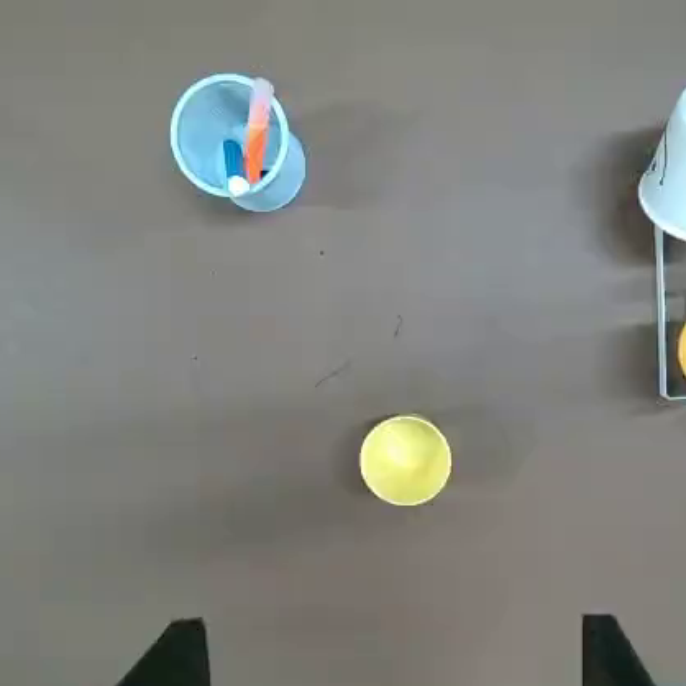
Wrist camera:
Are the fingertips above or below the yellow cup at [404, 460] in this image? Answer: below
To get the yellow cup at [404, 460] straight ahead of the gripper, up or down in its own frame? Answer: down
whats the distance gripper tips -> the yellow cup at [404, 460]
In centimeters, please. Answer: 44.0
